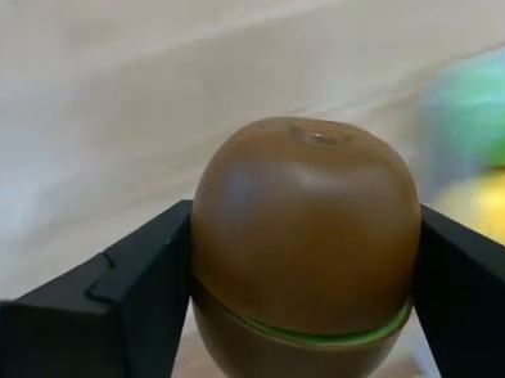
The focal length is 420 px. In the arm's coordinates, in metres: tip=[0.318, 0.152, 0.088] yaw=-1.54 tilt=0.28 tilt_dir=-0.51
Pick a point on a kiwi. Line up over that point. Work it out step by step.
Kiwi: pixel (303, 238)
Where the gripper would land: (306, 223)
Offset right in the picture ≈ -0.008 m
Offset up in the picture ≈ 0.005 m, ignoring height (the point only appears below the landing spot because of the viewpoint)
Picture right, in the arm's axes = (cos(yaw), sin(yaw)) = (cos(-1.54), sin(-1.54)) = (0.031, -1.000)
Picture up, in the arm's axes = (-sin(yaw), cos(yaw)) = (1.000, 0.031)
Move = offset right × picture right + offset up × picture up = -0.008 × (0.031, -1.000) + 0.005 × (1.000, 0.031) = (0.005, 0.008) m
Target = tip + move = (0.318, 0.152) + (0.005, 0.008) = (0.323, 0.160) m
Distance to move = √(0.005² + 0.008²) = 0.009 m
Lined up before moving (within 0.02 m)? 0.009 < 0.02, so yes
